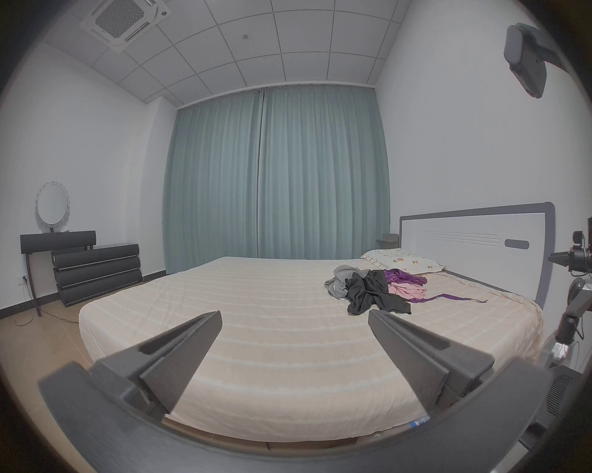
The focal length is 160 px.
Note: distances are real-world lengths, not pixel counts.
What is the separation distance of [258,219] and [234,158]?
913 mm

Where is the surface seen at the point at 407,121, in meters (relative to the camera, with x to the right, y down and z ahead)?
(1.168, -1.196, 1.220)

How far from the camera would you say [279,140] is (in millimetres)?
1899

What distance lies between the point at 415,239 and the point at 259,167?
6.386ft

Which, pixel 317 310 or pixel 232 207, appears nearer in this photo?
pixel 317 310

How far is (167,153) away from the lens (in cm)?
201.5

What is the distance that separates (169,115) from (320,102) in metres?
2.492

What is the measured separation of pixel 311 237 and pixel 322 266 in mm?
635

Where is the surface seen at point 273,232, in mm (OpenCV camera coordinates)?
(-266, -53, 1969)

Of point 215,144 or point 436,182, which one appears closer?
point 436,182

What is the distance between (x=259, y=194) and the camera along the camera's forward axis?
6.409 feet

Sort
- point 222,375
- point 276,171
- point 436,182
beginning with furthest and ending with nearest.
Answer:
1. point 276,171
2. point 436,182
3. point 222,375

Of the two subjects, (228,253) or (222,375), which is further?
(228,253)

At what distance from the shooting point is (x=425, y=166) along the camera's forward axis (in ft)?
3.607

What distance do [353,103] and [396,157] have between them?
103.6 cm

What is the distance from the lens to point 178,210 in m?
2.067

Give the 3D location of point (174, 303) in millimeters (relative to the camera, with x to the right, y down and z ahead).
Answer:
(-524, 292, 561)

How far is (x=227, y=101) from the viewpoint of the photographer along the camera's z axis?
6.301ft

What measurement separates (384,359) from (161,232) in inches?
115.90

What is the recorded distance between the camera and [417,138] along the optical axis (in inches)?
44.95

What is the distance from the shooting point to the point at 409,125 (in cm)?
120.2

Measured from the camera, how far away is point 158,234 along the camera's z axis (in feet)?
6.631

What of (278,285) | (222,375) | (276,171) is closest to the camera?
(222,375)
